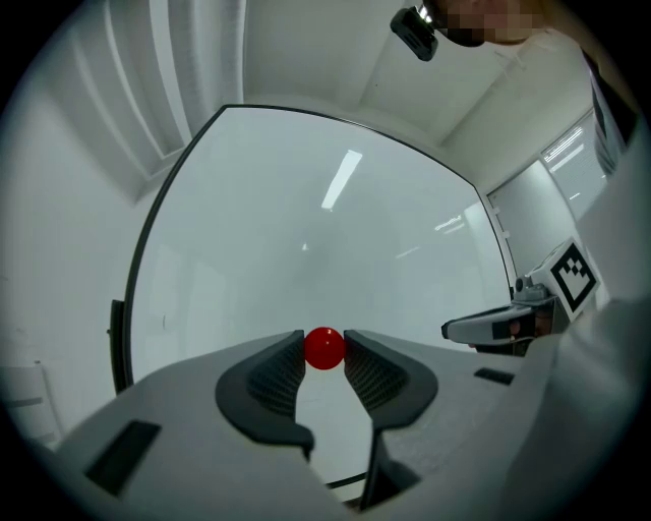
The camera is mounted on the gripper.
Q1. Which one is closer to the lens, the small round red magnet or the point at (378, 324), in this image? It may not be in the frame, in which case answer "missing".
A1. The small round red magnet.

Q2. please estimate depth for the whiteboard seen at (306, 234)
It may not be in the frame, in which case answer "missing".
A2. Approximately 9.6 inches.

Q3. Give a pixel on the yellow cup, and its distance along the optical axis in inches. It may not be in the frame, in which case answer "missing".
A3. missing

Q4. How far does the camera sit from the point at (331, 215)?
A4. Approximately 10.6 inches.

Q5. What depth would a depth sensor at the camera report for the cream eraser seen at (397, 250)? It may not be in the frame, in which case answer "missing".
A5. missing

